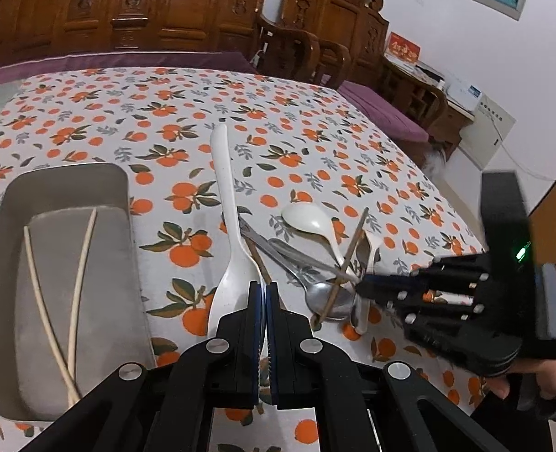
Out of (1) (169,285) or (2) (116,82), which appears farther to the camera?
(2) (116,82)

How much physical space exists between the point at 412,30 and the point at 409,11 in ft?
0.457

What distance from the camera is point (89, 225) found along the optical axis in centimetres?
22.4

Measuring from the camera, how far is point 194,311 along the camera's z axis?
0.214 metres

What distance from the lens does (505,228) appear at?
4.17 inches

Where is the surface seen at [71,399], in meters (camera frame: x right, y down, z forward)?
(-0.141, 0.122, 0.127)

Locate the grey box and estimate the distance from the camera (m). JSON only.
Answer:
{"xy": [59, 184], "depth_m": 0.203}

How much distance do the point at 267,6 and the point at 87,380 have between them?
1.521 m

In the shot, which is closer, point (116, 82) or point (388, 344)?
point (388, 344)

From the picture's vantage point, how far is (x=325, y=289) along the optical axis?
269 millimetres

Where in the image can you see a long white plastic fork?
[224, 193]

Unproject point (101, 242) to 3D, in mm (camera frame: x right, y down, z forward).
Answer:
(-160, 16, 219)

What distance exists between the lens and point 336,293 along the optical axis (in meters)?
0.266

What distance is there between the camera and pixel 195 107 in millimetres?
440

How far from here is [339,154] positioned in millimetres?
477

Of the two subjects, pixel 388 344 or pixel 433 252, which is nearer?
pixel 388 344

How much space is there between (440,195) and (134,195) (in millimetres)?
559

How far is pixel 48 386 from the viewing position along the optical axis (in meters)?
0.124

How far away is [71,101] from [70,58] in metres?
0.734
